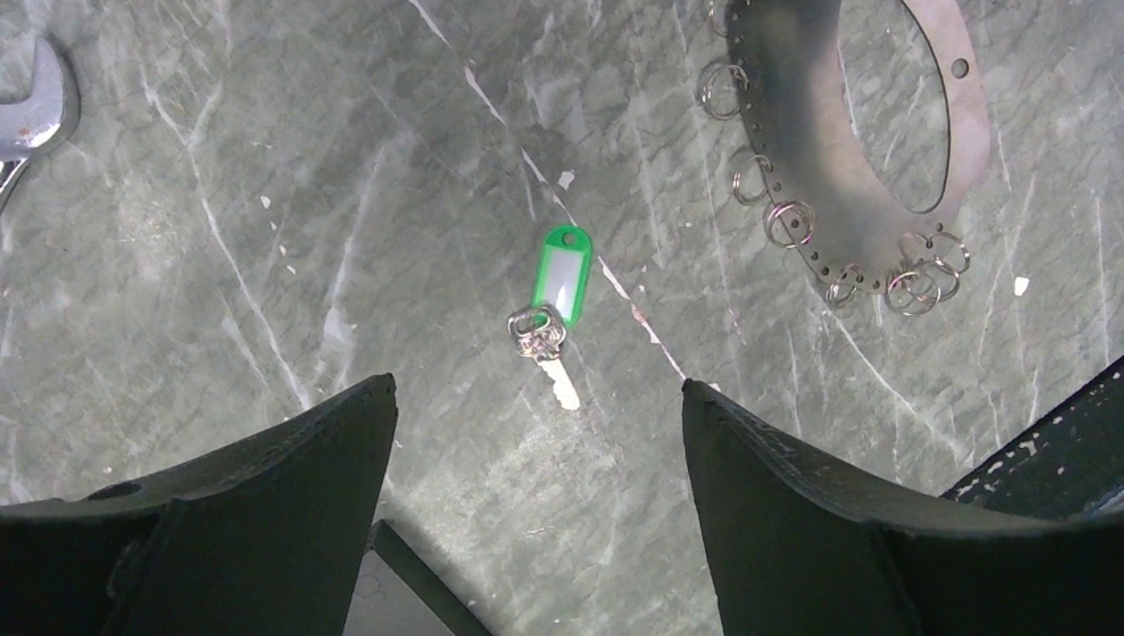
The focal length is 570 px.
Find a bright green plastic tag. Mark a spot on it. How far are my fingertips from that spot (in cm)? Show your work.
Where the fingertips would meet: at (537, 389), depth ≈ 14.9 cm
Bright green plastic tag: at (567, 248), depth ≈ 25.7 cm
Forward = object depth − fingertip depth = 25.7 − 14.9 = 10.8 cm
Right of the fingertips ≈ 0.9 cm
Down from the fingertips ≈ -5.0 cm
Straight-line distance = √(forward² + right² + down²) = √(10.8² + 0.9² + (-5.0)²) = 11.9 cm
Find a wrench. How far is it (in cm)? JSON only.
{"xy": [36, 119], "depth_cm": 21.6}
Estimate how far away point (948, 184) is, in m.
0.279
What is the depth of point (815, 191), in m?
0.270
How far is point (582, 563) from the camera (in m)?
0.284
